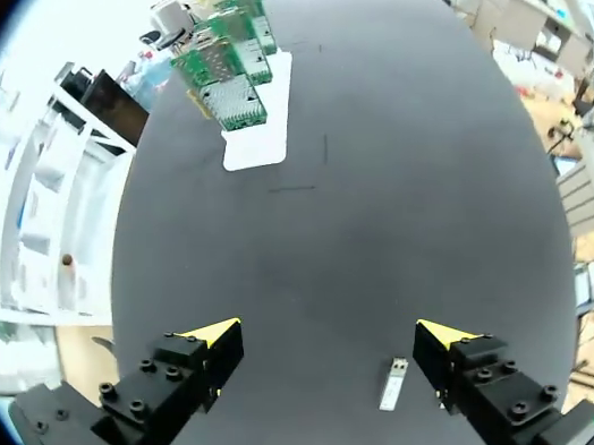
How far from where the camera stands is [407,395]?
167mm

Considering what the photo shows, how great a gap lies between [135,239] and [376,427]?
1.289 feet

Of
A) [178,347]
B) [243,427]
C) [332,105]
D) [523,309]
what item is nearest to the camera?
[178,347]

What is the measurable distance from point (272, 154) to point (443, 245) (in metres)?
0.215

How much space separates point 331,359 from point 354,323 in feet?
0.139

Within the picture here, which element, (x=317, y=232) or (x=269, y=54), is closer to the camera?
(x=317, y=232)

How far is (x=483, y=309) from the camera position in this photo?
172 millimetres

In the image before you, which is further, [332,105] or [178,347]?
[332,105]

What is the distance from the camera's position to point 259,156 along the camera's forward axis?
0.919 feet

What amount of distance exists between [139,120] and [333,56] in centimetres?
182.1

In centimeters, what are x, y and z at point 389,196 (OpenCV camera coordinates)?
(9.4, -2.8, 23.1)

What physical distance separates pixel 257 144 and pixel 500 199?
0.300 metres

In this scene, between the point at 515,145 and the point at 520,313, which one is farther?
the point at 515,145

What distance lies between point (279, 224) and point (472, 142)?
0.838 feet

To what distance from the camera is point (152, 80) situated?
143.3 cm

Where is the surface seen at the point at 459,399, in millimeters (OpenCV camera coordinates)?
(54, 61, 50)

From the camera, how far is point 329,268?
0.735 ft

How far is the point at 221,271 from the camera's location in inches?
9.86

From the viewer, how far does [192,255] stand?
0.266m

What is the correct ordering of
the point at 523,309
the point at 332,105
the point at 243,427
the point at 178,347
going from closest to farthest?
1. the point at 178,347
2. the point at 523,309
3. the point at 243,427
4. the point at 332,105

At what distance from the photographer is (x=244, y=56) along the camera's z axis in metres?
0.232

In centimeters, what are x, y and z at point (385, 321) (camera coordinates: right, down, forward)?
(8.1, 9.2, 19.6)

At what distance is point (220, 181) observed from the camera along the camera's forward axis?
0.938 feet
